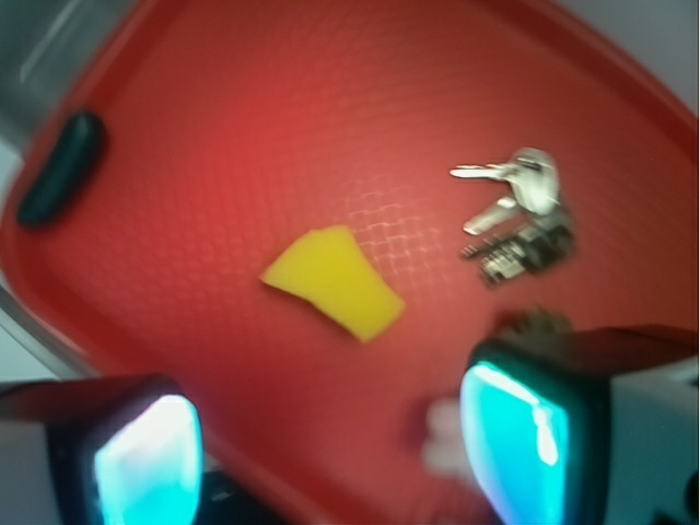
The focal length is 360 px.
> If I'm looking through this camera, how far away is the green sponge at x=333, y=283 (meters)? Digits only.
0.173
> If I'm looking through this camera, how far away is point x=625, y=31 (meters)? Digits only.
0.188
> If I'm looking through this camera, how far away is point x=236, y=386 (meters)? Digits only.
0.181
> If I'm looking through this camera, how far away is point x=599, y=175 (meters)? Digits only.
0.187
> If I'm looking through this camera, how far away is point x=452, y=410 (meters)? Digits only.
0.160
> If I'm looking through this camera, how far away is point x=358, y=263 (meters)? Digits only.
0.175
